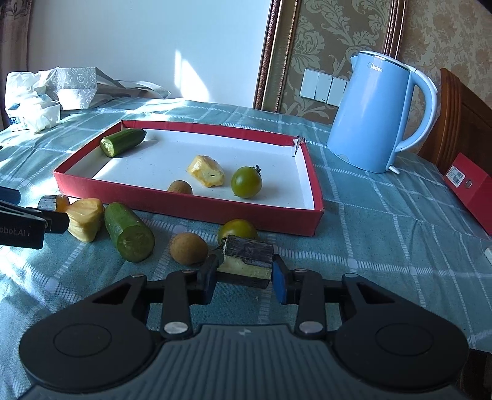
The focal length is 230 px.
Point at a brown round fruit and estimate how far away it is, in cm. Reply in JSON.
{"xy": [188, 249], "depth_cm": 17.7}
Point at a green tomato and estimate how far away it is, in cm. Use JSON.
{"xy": [246, 182], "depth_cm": 25.4}
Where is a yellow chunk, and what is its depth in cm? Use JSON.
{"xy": [204, 168], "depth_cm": 26.5}
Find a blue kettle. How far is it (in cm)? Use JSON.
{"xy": [369, 122], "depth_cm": 37.0}
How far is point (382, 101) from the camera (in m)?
0.338
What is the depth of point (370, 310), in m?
0.059
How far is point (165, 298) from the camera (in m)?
0.071
